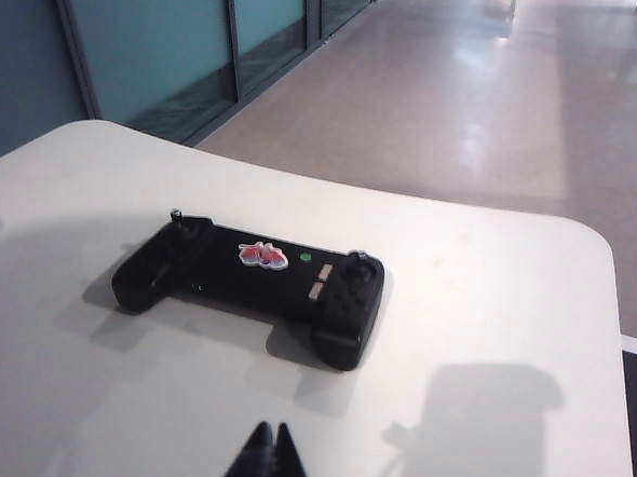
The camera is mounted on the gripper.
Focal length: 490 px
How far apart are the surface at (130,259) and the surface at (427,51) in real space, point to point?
A string stretched from the surface at (130,259) to the surface at (427,51) would measure 338.6cm.
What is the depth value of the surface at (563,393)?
The surface at (563,393) has a depth from the camera of 36.6cm.
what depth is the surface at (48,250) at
The camera is separated from the surface at (48,250) by 48.9cm.
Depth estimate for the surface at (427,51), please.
The depth of the surface at (427,51) is 341.1cm.
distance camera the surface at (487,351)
The distance between the lens and the surface at (487,351) is 39.6cm.
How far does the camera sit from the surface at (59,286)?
From where the picture was taken, the surface at (59,286) is about 44.9cm away.
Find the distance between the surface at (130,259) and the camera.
The distance between the lens and the surface at (130,259) is 42.7cm.
